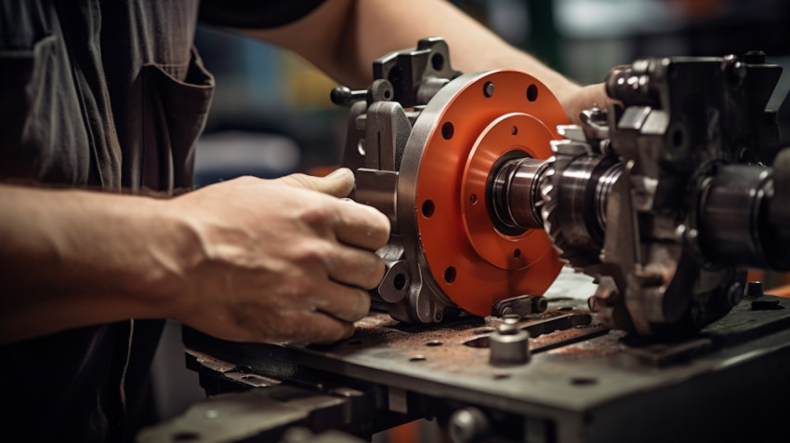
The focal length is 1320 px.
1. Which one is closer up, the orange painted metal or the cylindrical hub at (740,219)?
The cylindrical hub.
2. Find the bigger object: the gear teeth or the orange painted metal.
The orange painted metal.
